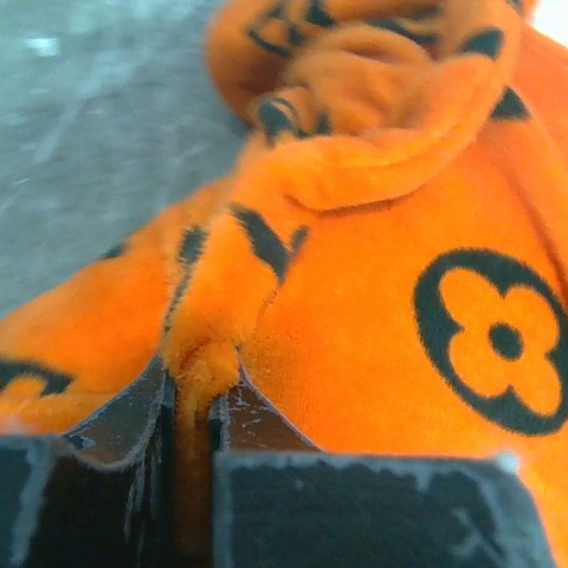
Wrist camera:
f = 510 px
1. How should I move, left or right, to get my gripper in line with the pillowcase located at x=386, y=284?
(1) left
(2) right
(2)
